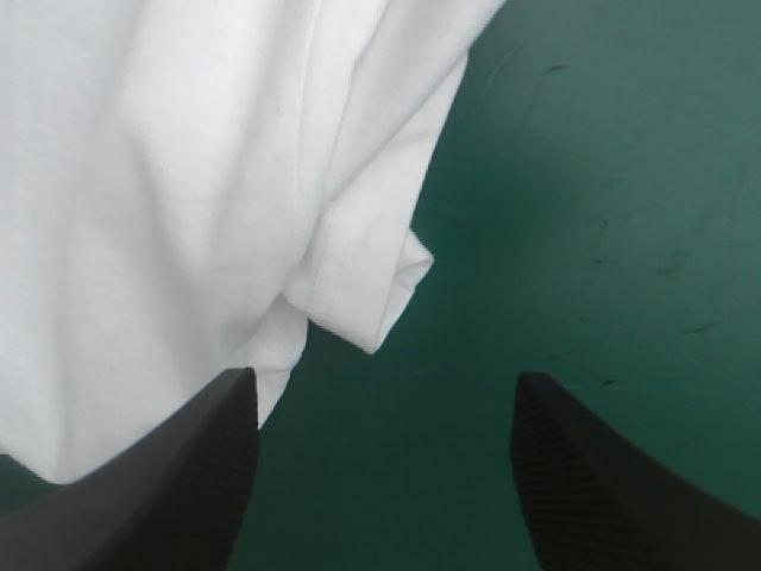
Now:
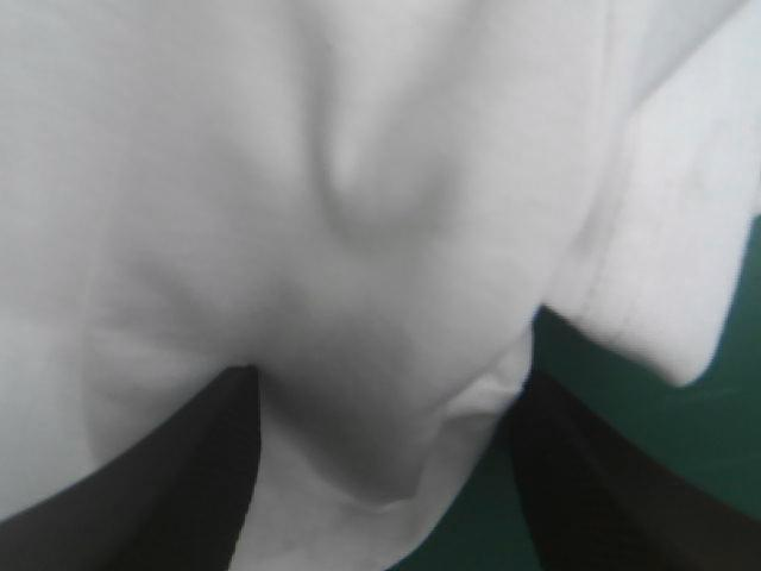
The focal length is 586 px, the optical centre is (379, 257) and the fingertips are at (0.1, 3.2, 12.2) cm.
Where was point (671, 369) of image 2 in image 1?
[359, 344]
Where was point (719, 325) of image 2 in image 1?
[380, 320]
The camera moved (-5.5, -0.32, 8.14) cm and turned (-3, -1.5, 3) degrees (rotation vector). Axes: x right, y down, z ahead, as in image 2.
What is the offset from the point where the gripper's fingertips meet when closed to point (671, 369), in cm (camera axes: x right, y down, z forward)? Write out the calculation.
Match in image 1: (359, 344)
Lens distortion: small
With the camera's turn undone = (359, 344) rotated by (3, 1.5, -3) degrees = (378, 313)
Disparity in x = 378 - 671 = -293 px
Pixels from centre = 378 - 379 = -1 px
Depth = (focal length × move right - pixels from centre × move ahead) / disparity = (586 × (-5.5) - (-1) × 8.14) / (-293) = (-3223 - (-8.14)) / (-293) = -3214.86 / (-293) = 11.0 cm
Right of the camera = (x - centre x) × depth / focal length = (671 - 379) × 11.0 / 586 = 5.5 cm
Down from the camera = (y - centre y) × depth / focal length = (369 - 257) × 11.0 / 586 = 2.1 cm
Offset = (right, down, depth) - fingertips = (5.5, 2.1, 11.0) - (0.1, 3.2, 12.2) = (5.4, -1.1, -1.2) cm
If I closed now, would that point be between the fingertips? no
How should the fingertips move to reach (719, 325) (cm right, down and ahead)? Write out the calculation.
Match in image 1: (380, 320)
Lens distortion: small
With the camera's turn undone = (380, 320) rotated by (3, 1.5, -3) degrees = (398, 289)
Disparity in x = 398 - 719 = -321 px
Pixels from centre = 398 - 379 = 19 px
Depth = (focal length × move right - pixels from centre × move ahead) / disparity = (586 × (-5.5) - 19 × 8.14) / (-321) = (-3223 - 154.66) / (-321) = -3377.66 / (-321) = 10.5 cm
Right of the camera = (x - centre x) × depth / focal length = (719 - 379) × 10.5 / 586 = 6.1 cm
Down from the camera = (y - centre y) × depth / focal length = (325 - 257) × 10.5 / 586 = 1.2 cm
Offset = (right, down, depth) - fingertips = (6.1, 1.2, 10.5) - (0.1, 3.2, 12.2) = (6.0, -2.0, -1.7) cm
If I closed now, would that point be between the fingertips? no
